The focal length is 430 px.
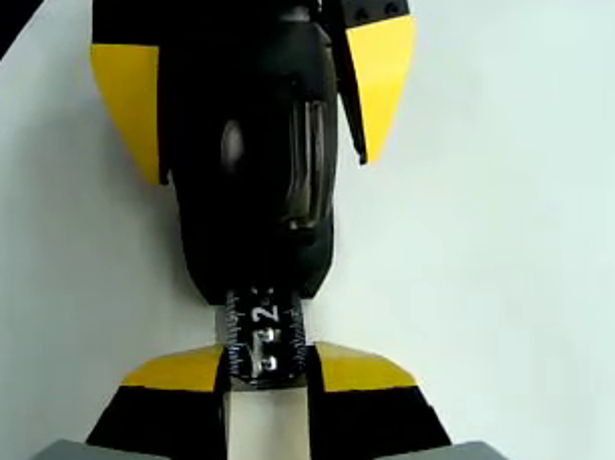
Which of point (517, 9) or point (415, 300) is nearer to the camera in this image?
point (415, 300)

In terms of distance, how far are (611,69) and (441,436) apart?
0.982 ft

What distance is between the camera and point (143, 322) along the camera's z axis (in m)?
0.136

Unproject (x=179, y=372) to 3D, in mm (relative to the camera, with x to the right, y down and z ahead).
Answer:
(-28, 34, 91)

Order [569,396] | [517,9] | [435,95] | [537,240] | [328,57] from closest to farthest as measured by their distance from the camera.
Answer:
[328,57], [569,396], [537,240], [435,95], [517,9]

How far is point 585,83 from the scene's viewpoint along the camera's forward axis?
0.226 meters

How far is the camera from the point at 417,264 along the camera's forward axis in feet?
0.508

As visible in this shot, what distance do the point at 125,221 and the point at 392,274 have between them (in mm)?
103

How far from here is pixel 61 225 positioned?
0.501ft

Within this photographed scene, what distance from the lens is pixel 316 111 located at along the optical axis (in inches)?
3.81

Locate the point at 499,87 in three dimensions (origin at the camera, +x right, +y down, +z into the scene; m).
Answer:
(0.111, -0.075, 0.215)

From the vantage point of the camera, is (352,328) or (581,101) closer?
(352,328)

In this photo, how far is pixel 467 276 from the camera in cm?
15.3

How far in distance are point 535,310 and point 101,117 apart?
0.695ft

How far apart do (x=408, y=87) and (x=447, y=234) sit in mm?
88

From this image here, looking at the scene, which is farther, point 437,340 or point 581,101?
point 581,101

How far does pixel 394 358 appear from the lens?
0.136 metres

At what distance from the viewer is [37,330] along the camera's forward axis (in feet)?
0.422

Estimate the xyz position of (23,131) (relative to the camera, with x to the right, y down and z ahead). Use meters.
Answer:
(-0.145, -0.045, 0.179)

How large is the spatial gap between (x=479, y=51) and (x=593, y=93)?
0.278 feet

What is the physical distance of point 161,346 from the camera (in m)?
0.132

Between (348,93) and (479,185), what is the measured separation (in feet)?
0.278

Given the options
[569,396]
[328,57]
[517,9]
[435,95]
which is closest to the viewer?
[328,57]
